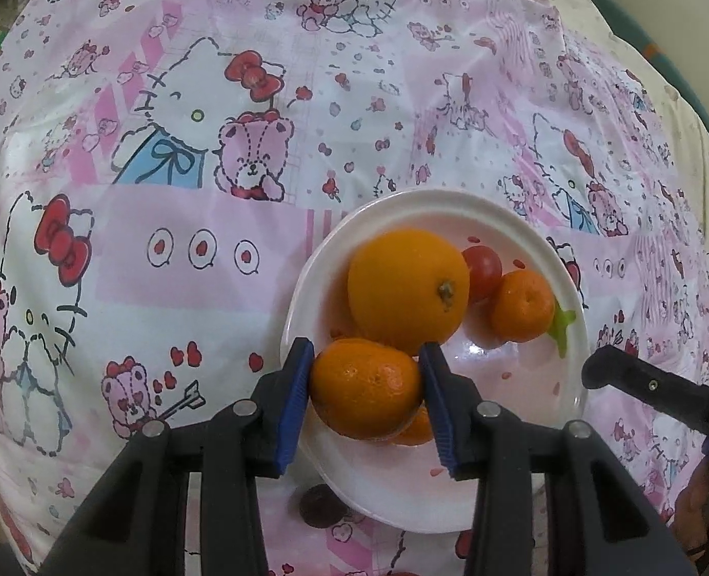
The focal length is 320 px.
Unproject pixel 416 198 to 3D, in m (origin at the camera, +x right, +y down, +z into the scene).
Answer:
(0.035, -0.051, 0.173)

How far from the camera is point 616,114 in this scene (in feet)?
1.092

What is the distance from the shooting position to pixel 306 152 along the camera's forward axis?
0.559 feet

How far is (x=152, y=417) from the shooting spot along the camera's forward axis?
115mm

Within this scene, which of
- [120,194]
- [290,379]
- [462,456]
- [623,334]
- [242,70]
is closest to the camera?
[462,456]

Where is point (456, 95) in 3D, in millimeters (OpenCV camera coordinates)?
(79, -150, 205)

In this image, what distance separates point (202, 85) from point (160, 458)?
0.205 metres

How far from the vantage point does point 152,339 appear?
123 mm

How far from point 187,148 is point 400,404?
164 millimetres

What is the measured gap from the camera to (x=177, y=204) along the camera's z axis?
13.7 cm

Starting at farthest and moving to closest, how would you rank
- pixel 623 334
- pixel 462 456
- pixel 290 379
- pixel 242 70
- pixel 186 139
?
pixel 623 334, pixel 242 70, pixel 186 139, pixel 290 379, pixel 462 456

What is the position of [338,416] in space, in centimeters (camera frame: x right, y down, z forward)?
(-0.6, 4.3, 10.0)

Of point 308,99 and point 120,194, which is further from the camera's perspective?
point 308,99

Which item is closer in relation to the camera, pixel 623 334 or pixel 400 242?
pixel 400 242

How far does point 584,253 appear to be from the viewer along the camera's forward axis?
21.7 centimetres

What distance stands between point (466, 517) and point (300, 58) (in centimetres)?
31.3

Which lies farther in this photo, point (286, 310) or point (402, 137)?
point (402, 137)

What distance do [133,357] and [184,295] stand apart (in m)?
0.040

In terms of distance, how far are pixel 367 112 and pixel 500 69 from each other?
0.656ft

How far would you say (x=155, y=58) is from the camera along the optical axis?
144mm

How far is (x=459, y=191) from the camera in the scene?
180 mm

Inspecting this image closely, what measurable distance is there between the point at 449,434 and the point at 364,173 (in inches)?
5.97

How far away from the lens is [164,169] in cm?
13.7
